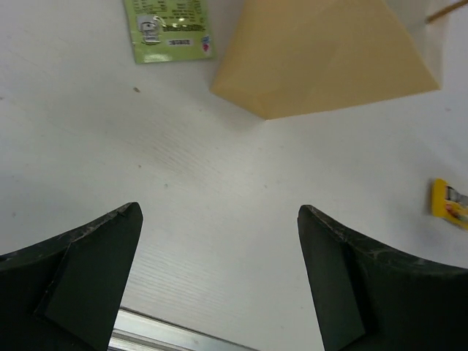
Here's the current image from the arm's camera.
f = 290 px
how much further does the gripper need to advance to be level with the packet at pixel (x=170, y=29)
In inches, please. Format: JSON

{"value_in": 9.2}

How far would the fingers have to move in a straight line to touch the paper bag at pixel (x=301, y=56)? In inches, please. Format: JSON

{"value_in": 5.5}

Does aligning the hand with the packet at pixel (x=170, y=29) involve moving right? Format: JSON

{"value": false}

